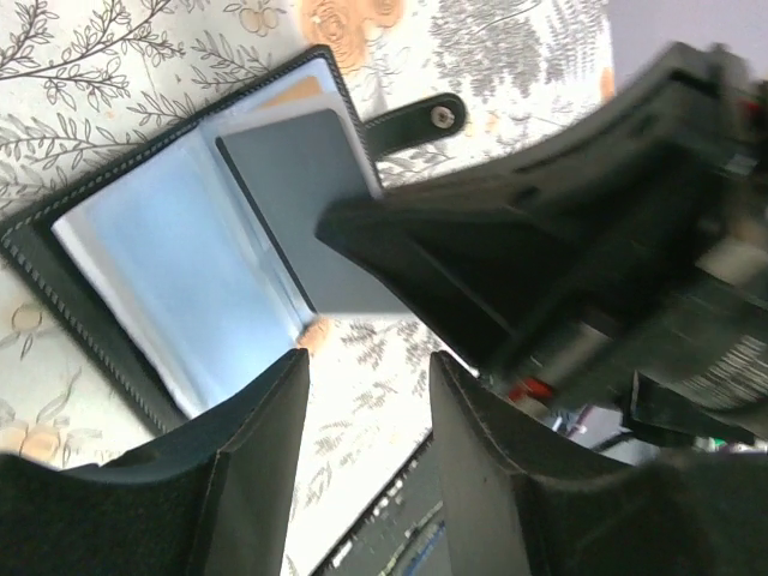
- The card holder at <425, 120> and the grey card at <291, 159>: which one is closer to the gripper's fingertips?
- the grey card
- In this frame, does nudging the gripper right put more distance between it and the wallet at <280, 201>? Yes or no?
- yes
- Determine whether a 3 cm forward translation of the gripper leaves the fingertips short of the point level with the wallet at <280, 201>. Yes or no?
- yes
